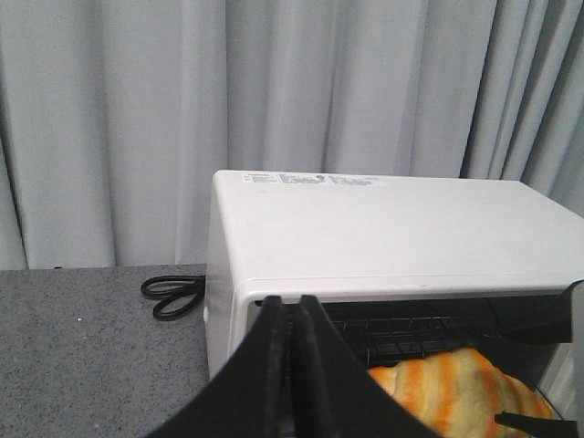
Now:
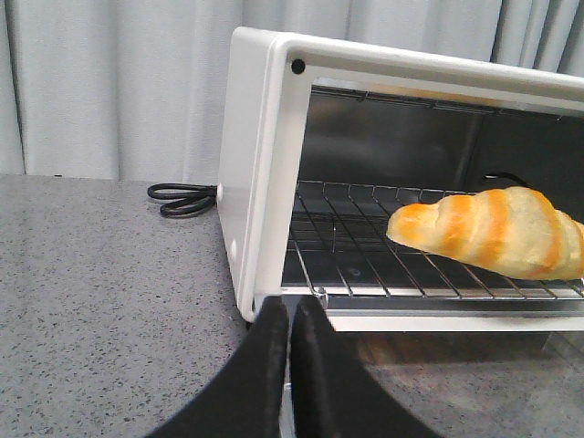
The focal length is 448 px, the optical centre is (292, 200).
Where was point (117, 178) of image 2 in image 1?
[113, 264]
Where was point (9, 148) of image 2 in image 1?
[11, 248]
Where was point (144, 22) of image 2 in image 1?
[133, 126]
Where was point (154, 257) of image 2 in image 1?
[147, 380]
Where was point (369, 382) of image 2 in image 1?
on the gripper
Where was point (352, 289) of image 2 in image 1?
out of view
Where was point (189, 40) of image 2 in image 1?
[176, 140]
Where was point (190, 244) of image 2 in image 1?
[180, 356]
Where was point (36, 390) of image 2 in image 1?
out of view
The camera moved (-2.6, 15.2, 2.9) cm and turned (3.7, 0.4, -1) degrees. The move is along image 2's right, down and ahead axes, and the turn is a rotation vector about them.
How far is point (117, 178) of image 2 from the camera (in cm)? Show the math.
Same point in image 1: (113, 264)
Lens distortion: small
Without the rotation = (113, 264) rotated by (-3.7, -0.4, 1) degrees = (106, 291)
Parallax in y = 291 - 178 = 113 px
Pixels from centre = 291 - 200 = 91 px
Depth = (focal length * move down - pixels from centre * move ahead) / parallax = (448 * 15.2 - 91 * 2.9) / 113 = (6809.6 - 263.9) / 113 = 6545.7 / 113 = 57.9 cm
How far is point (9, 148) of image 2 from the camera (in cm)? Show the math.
Same point in image 1: (11, 248)
Lens distortion: small
Without the rotation = (11, 248) rotated by (-3.7, -0.4, 1) degrees = (3, 273)
Parallax in y = 273 - 148 = 125 px
Pixels from centre = 273 - 200 = 73 px
Depth = (focal length * move down - pixels from centre * move ahead) / parallax = (448 * 15.2 - 73 * 2.9) / 125 = (6809.6 - 211.7) / 125 = 6597.9 / 125 = 52.8 cm
